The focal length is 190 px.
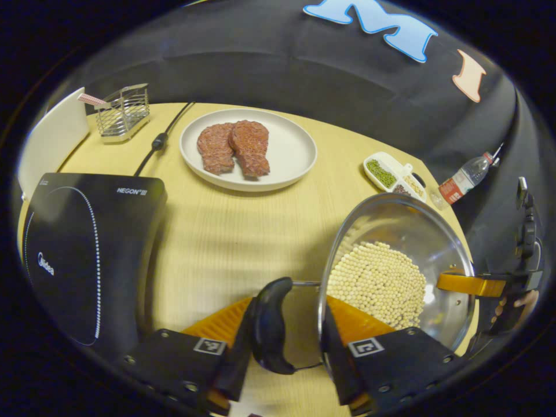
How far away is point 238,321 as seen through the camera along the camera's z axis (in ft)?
0.305

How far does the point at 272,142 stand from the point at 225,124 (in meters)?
0.094

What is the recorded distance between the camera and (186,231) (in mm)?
189

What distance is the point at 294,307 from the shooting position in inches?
6.69

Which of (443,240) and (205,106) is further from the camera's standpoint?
(205,106)

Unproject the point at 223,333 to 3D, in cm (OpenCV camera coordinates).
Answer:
(-3.1, 7.6, 7.5)

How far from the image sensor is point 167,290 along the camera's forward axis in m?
0.145

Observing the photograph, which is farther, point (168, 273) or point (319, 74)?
point (319, 74)

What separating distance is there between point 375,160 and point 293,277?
0.339 m

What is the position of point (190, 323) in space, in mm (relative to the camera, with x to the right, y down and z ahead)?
(-87, 124, 132)

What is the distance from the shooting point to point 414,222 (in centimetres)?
20.1

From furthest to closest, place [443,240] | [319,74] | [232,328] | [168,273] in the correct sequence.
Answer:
[319,74], [443,240], [168,273], [232,328]

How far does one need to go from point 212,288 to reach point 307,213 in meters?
0.159

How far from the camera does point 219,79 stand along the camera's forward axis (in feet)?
1.085

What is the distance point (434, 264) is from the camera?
191 millimetres

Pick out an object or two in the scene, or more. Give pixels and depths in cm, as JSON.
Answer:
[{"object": "plate", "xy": [289, 150], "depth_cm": 30.8}]

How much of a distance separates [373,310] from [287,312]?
0.096 meters

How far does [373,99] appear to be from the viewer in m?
0.383
